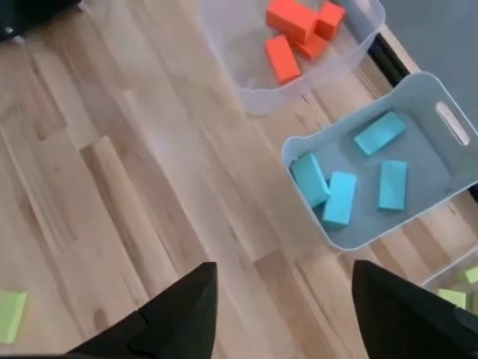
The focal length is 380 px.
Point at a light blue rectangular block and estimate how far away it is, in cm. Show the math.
Position in the image: (336, 215)
Opposite edges: (334, 228), (344, 173)
Size in pixels = sqrt((344 - 334)^2 + (228 - 173)^2) = 56 px
Actual size ≈ 6.7 cm
Depth = focal length * actual size / size in pixels = 380 * 6.7 / 56 = 45.5 cm
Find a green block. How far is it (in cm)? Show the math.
Position in the image: (11, 299)
Opposite edges: (0, 342), (13, 292)
Size in pixels = sqrt((13 - 0)^2 + (342 - 292)^2) = 52 px
Actual size ≈ 6.0 cm
Depth = focal length * actual size / size in pixels = 380 * 6.0 / 52 = 43.8 cm
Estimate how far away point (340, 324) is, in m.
0.444
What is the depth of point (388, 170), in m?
0.462
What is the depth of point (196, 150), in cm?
50.2
